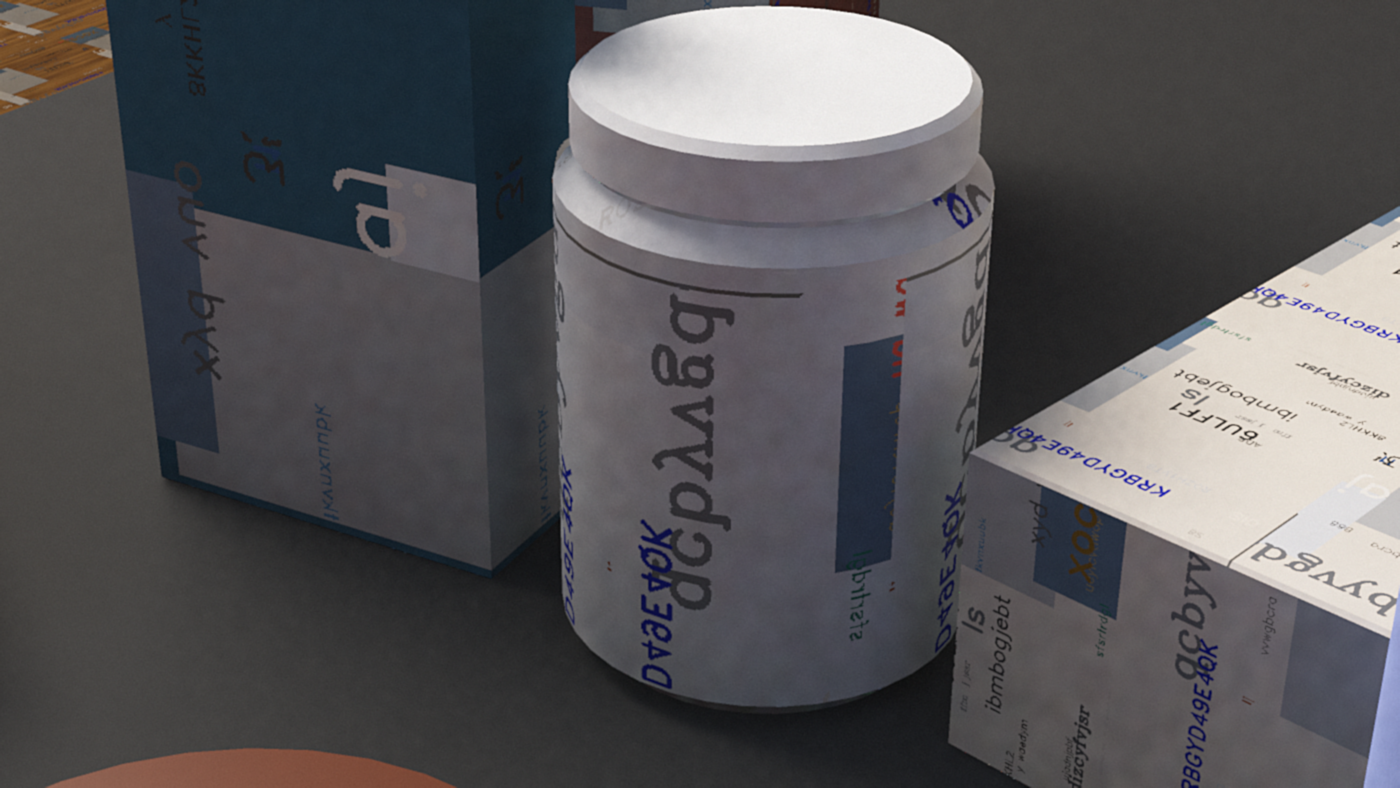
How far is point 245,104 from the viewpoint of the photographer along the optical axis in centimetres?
45.9

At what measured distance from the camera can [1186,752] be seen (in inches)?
15.45

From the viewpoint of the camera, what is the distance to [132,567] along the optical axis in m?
0.486

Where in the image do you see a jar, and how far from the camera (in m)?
[768, 351], 0.399 m

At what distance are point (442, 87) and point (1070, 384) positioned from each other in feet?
0.636

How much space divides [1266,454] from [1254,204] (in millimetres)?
267

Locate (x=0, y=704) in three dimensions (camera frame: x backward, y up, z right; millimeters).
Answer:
(-443, -59, -133)

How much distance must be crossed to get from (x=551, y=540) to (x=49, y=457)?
0.392ft

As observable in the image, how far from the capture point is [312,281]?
0.470 meters

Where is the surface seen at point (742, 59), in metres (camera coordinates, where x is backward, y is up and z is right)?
(-0.422, 0.060, 0.008)

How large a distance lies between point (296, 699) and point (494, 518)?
57 millimetres

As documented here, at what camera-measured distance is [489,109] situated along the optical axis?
0.438 meters

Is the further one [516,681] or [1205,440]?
[516,681]

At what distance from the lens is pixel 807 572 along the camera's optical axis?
421 mm

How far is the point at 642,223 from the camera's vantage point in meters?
0.400

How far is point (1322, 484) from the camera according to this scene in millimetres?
394

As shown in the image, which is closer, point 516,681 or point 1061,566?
point 1061,566

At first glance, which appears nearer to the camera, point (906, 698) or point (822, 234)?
point (822, 234)
